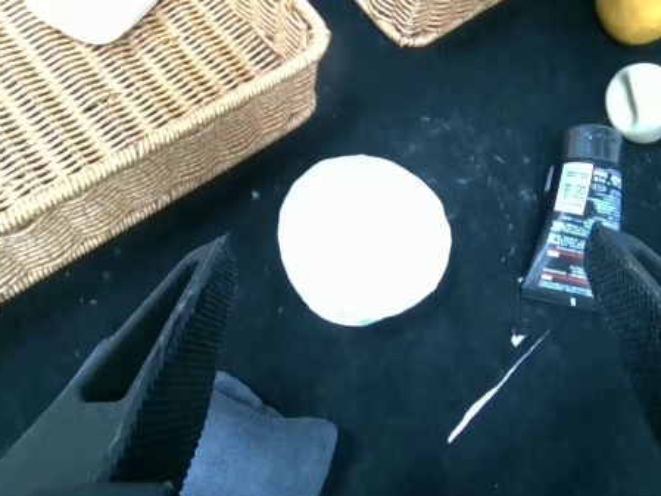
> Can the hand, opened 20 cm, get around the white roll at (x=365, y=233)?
Yes
